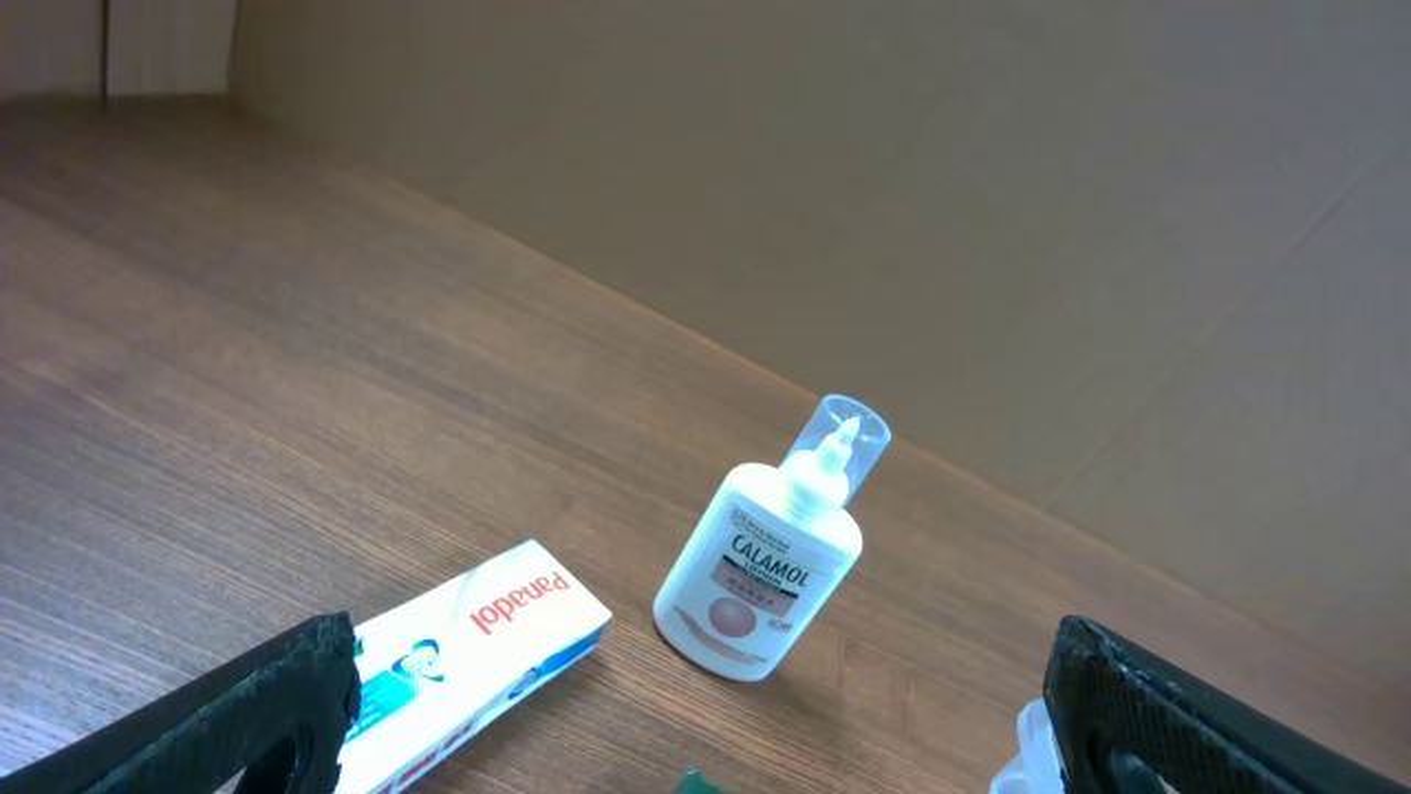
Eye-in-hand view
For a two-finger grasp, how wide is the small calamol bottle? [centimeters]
6.3 cm

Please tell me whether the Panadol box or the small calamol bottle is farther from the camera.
the small calamol bottle

